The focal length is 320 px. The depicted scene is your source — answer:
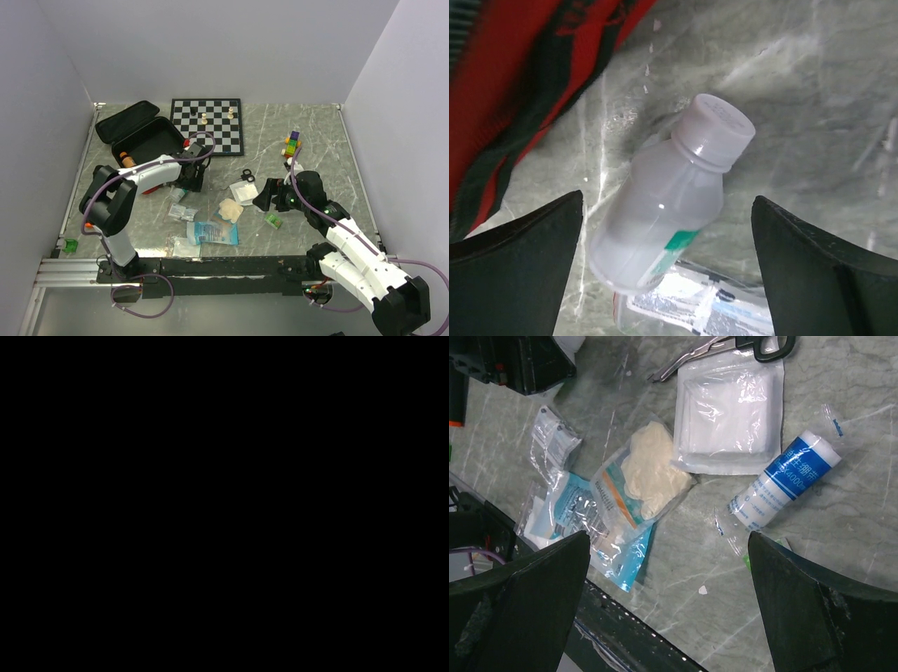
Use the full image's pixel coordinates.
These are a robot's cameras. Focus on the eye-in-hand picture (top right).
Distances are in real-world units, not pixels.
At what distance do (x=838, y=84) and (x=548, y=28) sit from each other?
118 millimetres

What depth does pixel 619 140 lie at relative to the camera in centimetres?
16.9

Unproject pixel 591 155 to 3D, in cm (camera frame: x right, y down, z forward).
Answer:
(-4.6, -0.7, 17.8)

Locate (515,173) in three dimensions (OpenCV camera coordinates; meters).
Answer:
(-0.098, 0.004, 0.197)

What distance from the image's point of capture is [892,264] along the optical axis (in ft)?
0.234

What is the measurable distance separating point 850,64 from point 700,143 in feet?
0.235

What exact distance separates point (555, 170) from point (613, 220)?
0.211 ft

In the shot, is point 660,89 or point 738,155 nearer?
point 738,155

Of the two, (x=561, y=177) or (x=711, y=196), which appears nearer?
(x=711, y=196)

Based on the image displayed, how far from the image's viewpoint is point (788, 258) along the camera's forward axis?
0.100 metres

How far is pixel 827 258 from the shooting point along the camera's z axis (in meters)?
0.076

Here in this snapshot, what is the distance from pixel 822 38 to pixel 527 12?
0.113m

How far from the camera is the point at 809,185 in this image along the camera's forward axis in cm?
15.7

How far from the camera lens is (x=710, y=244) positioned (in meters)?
0.189

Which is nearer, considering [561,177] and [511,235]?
[511,235]

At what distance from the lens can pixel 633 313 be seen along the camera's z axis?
0.231 m

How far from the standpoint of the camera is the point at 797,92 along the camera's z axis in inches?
5.42

